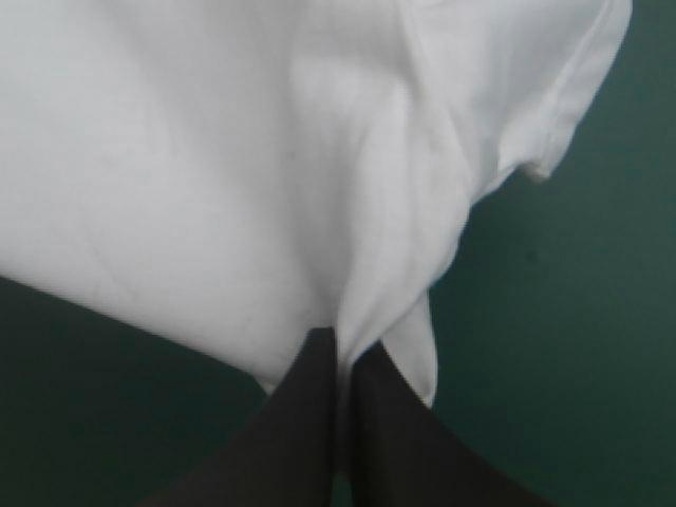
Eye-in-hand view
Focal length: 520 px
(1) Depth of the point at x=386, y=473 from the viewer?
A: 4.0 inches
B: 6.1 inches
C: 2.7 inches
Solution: C: 2.7 inches
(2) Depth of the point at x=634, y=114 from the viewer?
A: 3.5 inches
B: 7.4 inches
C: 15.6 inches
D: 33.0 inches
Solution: B: 7.4 inches
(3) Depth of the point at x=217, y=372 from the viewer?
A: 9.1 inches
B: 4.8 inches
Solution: A: 9.1 inches
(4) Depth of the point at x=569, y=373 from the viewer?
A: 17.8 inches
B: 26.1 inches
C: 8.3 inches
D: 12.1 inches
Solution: C: 8.3 inches
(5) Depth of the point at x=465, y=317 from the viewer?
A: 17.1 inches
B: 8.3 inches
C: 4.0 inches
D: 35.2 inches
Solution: B: 8.3 inches
